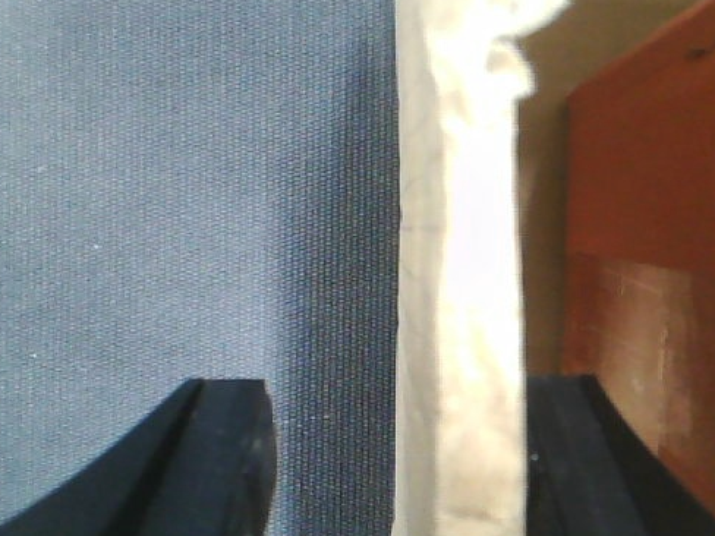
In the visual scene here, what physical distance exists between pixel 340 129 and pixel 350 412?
0.097 meters

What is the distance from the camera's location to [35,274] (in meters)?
0.254

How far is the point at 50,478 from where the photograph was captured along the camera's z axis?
25.7cm

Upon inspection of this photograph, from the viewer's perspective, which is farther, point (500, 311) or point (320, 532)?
point (320, 532)

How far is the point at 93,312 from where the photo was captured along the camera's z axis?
0.255 meters

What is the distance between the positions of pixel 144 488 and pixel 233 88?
186 millimetres

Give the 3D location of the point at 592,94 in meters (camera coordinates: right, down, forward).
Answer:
(0.069, -0.051, 0.207)

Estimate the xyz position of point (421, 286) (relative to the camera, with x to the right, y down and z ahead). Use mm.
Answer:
(8, 2, 90)

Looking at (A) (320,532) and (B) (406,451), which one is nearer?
(B) (406,451)

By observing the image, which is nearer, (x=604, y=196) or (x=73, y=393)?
(x=604, y=196)

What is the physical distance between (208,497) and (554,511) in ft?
0.129

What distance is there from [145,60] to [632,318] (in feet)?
0.591

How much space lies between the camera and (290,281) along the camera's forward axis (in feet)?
0.831

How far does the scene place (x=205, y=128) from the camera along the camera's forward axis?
251 millimetres

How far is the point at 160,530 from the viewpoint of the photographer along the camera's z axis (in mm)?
82

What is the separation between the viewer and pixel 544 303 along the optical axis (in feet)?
0.799

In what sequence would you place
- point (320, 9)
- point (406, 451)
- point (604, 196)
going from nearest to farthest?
point (406, 451), point (604, 196), point (320, 9)

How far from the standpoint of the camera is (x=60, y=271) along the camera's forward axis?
0.254 meters

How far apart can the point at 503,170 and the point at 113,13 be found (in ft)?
0.708

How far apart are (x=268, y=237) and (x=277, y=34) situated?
0.071 m

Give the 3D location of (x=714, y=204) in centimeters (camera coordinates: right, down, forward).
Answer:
(6.4, -1.1, 12.9)

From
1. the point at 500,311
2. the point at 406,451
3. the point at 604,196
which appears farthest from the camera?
the point at 604,196

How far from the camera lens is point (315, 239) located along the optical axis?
252 mm
